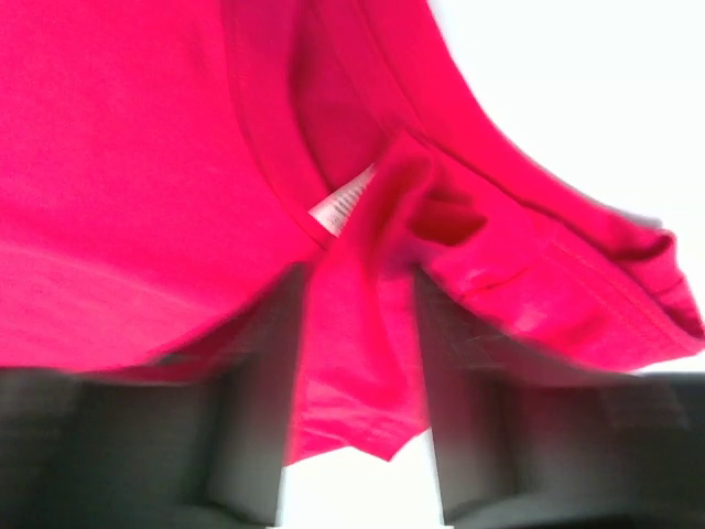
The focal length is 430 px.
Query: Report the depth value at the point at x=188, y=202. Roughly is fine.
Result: ~0.18 metres
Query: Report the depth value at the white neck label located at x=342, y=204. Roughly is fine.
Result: ~0.18 metres
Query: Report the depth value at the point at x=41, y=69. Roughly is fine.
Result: ~0.16 metres
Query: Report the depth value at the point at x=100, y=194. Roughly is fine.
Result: ~0.18 metres
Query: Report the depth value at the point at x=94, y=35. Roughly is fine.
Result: ~0.15 metres
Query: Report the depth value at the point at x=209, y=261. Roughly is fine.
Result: ~0.20 metres
